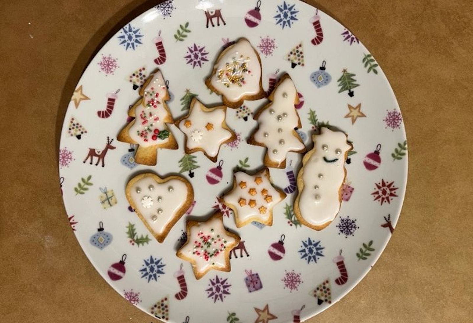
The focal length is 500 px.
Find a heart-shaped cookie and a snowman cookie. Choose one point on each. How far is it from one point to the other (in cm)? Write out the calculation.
Heart-shaped cookie: pixel (159, 201), depth: about 38.6 cm
Snowman cookie: pixel (321, 179), depth: about 38.5 cm
Offset across the image: about 12.7 cm
Depth offset = 38.6 - 38.5 = 0.1 cm
Straight-line distance = sqrt(offset across the image^2 + depth offset^2) = sqrt(12.7^2 + 0.1^2) = 12.7 cm
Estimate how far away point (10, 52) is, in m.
0.400
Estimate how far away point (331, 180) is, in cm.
38.6
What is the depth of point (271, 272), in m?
0.396
